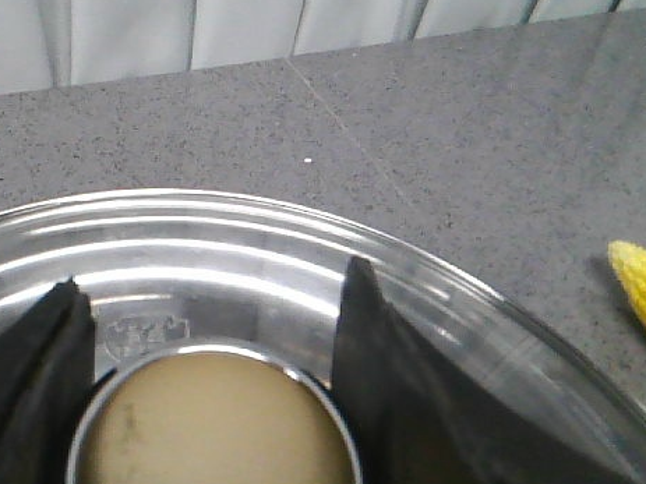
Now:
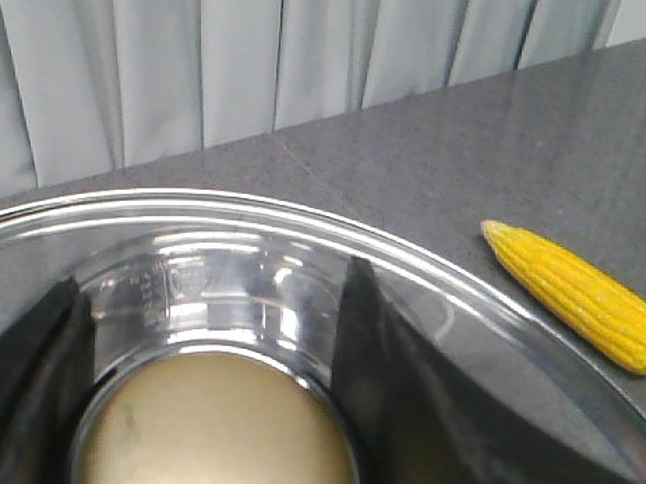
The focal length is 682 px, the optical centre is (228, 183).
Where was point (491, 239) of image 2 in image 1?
[627, 274]
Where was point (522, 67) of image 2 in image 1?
[627, 7]
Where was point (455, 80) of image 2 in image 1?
[542, 14]
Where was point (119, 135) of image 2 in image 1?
[64, 37]
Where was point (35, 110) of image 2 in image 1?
out of view
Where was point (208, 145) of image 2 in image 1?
[197, 67]
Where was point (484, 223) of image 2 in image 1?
[615, 247]
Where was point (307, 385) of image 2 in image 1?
moved
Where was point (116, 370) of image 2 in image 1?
moved
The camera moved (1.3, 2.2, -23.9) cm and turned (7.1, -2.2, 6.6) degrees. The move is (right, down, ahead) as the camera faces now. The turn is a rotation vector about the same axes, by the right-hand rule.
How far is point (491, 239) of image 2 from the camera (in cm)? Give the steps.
Same point in image 1: (627, 274)
Lens distortion: small
With the camera's turn undone = (627, 274) rotated by (-7.1, 2.2, -6.6) degrees = (685, 314)
Parallax in x = 685 − 491 = 194 px
Pixels from centre = 685 − 228 = 457 px
Depth = (focal length × move right − pixels from centre × move ahead) ÷ parallax = (682 × 1.3 − 457 × (-23.9)) ÷ 194 = (886.6 − (-10922.3)) ÷ 194 = 11808.9 ÷ 194 = 60.9 cm
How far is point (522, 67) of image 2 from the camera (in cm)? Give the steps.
Same point in image 1: (627, 7)
Lens distortion: small
With the camera's turn undone = (627, 7) rotated by (-7.1, 2.2, -6.6) degrees = (633, 46)
Parallax in x = 633 − 522 = 111 px
Pixels from centre = 633 − 228 = 405 px
Depth = (focal length × move right − pixels from centre × move ahead) ÷ parallax = (682 × 1.3 − 405 × (-23.9)) ÷ 111 = (886.6 − (-9679.5)) ÷ 111 = 10566.1 ÷ 111 = 95.2 cm
